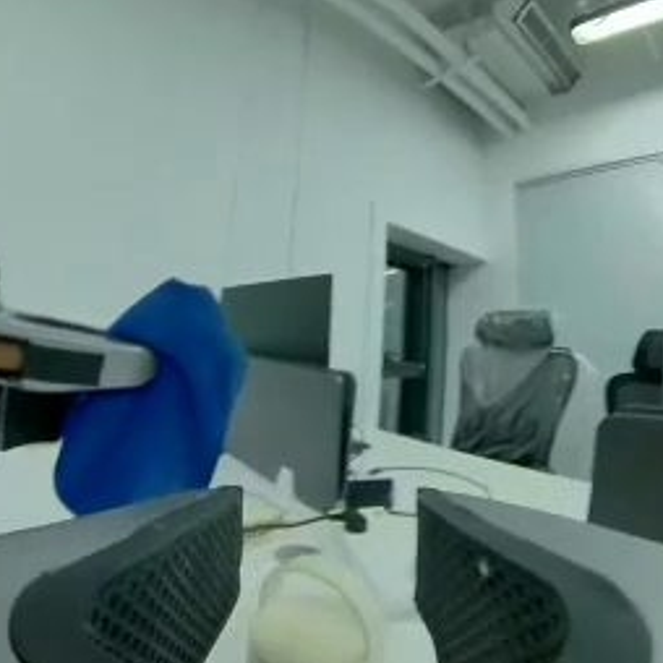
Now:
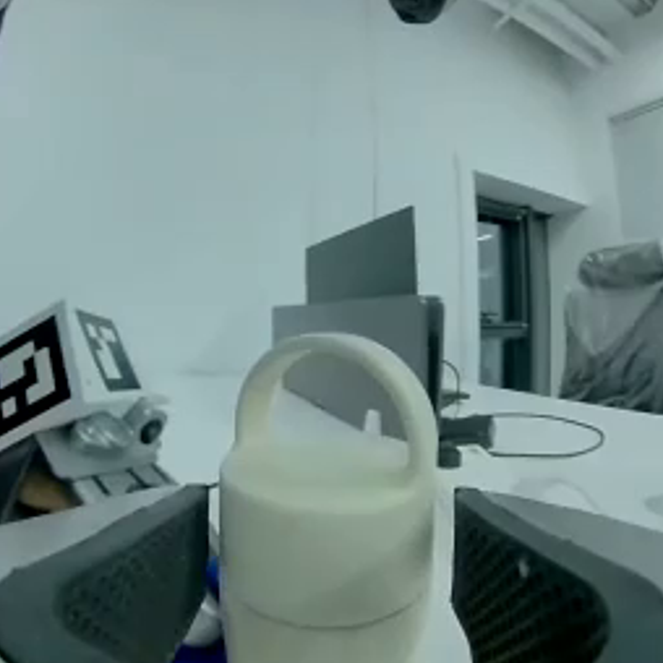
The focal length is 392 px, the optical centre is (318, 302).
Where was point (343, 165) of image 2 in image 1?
[264, 206]
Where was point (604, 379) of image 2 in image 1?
[492, 429]
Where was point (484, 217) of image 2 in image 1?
[392, 263]
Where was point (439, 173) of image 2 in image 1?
[354, 218]
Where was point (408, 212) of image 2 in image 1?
[325, 279]
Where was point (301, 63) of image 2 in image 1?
[236, 100]
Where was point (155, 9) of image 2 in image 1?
[98, 20]
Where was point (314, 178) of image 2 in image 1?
[235, 217]
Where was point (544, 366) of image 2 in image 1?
[438, 410]
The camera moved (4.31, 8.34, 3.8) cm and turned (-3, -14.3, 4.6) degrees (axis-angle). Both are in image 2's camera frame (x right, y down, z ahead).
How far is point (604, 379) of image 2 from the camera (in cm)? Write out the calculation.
In image 1: (492, 429)
Lens distortion: too large to triangulate
Depth by eye ~ 113.5 cm
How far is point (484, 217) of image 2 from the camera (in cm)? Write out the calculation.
In image 1: (392, 263)
Lens distortion: too large to triangulate
Depth by eye ~ 236.2 cm
